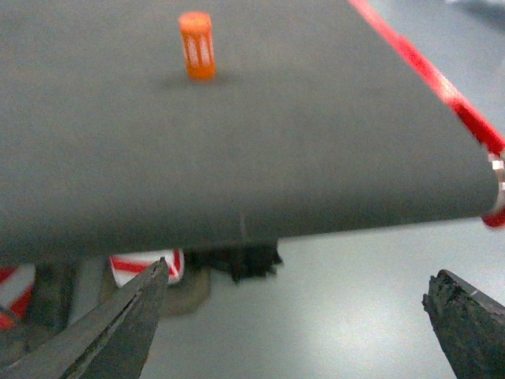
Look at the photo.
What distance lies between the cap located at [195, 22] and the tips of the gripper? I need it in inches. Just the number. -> 17.1
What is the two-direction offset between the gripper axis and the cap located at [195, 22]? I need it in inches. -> 3.9 to the left / 2.4 up
